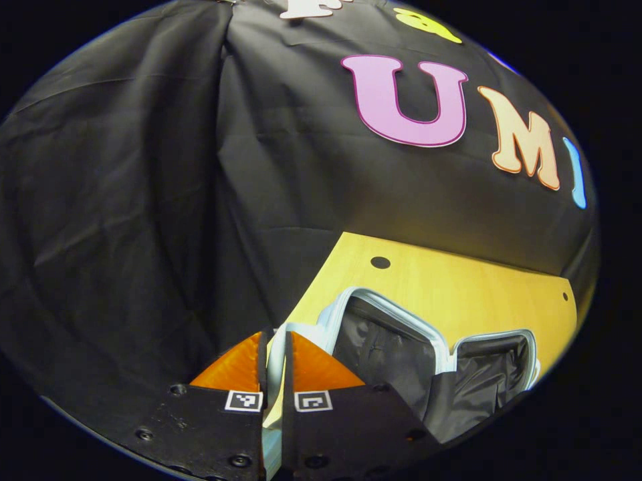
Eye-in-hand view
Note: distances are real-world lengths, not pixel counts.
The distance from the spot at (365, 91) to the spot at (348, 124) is 11 centimeters.
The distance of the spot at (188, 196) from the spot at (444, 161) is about 67 centimeters.
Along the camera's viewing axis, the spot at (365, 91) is 38 centimeters out.
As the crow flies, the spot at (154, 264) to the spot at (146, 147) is 33 centimeters.
